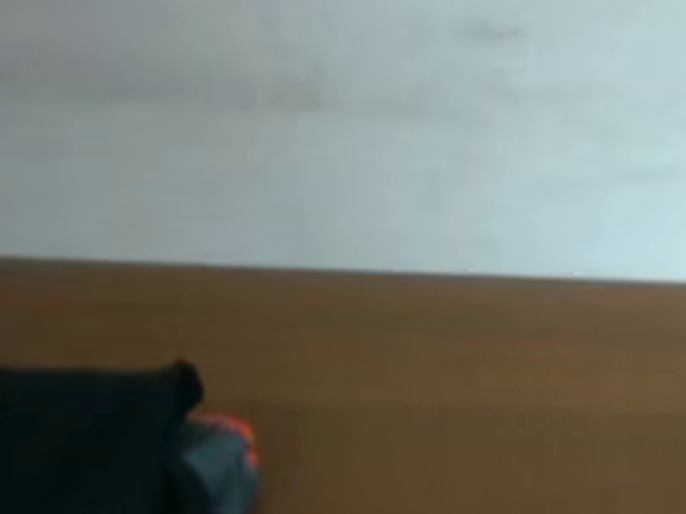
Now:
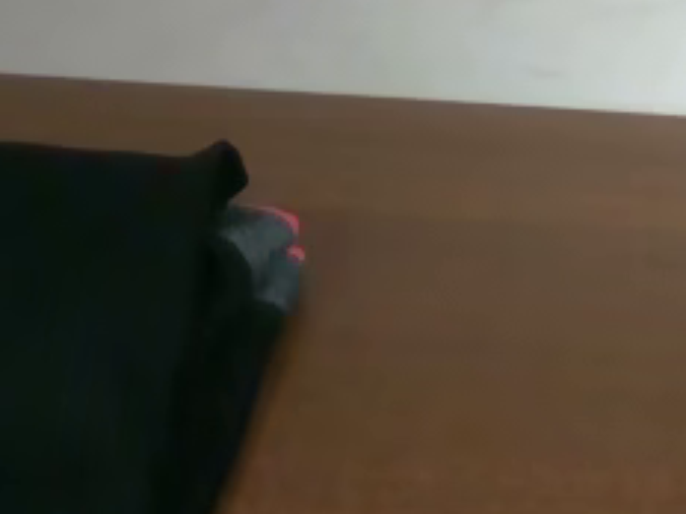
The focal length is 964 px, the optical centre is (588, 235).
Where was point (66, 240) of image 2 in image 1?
[35, 475]
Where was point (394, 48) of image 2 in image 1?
[340, 225]
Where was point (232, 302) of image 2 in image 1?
out of view
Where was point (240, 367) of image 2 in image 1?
out of view
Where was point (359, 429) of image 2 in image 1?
out of view
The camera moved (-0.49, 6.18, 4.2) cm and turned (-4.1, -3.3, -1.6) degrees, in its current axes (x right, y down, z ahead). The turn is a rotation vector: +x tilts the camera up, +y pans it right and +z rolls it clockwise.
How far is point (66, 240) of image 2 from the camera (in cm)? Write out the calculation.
Match in image 1: (35, 475)
Lens distortion: small
Corrected for the turn = (35, 475) rotated by (4.1, 3.3, 1.6) degrees = (108, 383)
Parallax in y = 383 − 240 = 143 px
Pixels from centre = 383 − 235 = 148 px
Depth = (focal length × move down − pixels from centre × move ahead) ÷ parallax = (964 × 6.18 − 148 × 4.2) ÷ 143 = (5957.52 − 621.6) ÷ 143 = 5335.92 ÷ 143 = 37.3 cm
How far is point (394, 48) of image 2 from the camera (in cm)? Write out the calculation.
Match in image 1: (340, 225)
Lens distortion: small
Corrected for the turn = (340, 225) rotated by (4.1, 3.3, 1.6) degrees = (399, 150)
Parallax in y = 150 − 48 = 102 px
Pixels from centre = 150 − 235 = -85 px
Depth = (focal length × move down − pixels from centre × move ahead) ÷ parallax = (964 × 6.18 − (-85) × 4.2) ÷ 102 = (5957.52 − (-357)) ÷ 102 = 6314.52 ÷ 102 = 61.9 cm
